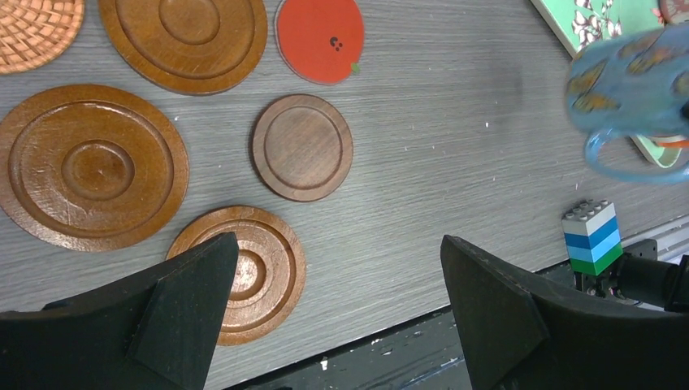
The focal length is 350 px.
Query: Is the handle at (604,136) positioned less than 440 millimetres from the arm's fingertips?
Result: Yes
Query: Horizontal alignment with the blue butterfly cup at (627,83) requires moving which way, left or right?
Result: Right
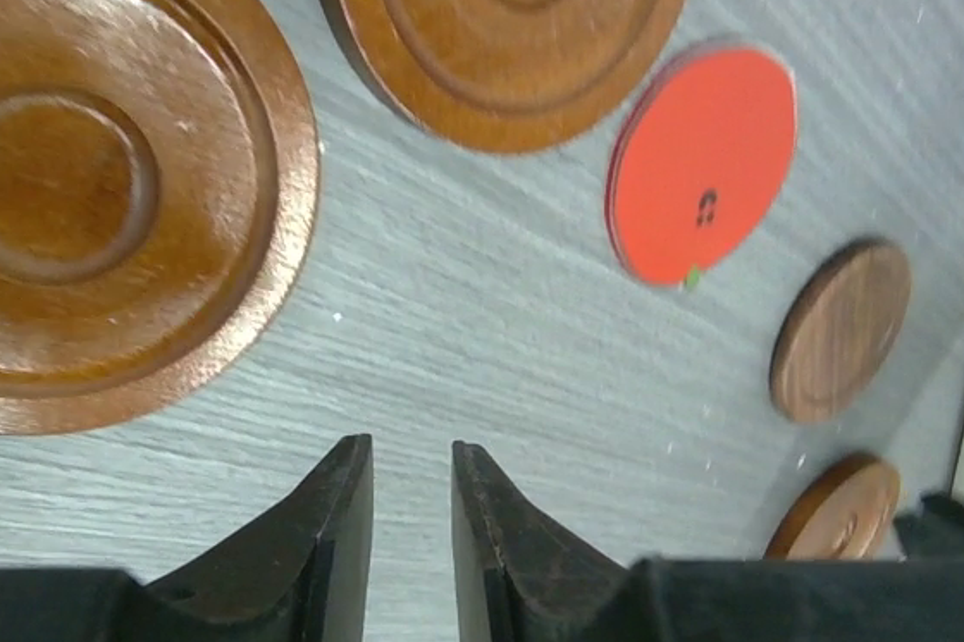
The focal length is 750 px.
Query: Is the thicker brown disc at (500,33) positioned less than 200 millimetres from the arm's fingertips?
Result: Yes
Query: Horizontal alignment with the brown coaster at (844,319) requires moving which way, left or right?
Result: Right
